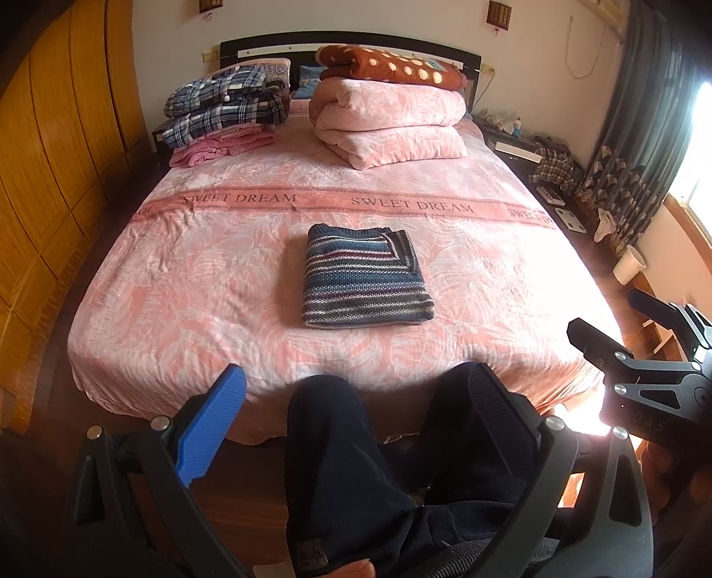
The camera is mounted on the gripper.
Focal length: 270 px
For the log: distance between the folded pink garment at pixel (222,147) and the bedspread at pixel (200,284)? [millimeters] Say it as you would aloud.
seven hundred ninety millimetres

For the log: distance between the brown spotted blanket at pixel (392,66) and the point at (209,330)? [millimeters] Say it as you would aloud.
one thousand thirteen millimetres

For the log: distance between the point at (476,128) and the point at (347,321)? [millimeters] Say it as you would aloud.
one thousand seven hundred eighty-three millimetres

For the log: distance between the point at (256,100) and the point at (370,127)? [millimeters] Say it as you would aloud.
five hundred seventeen millimetres

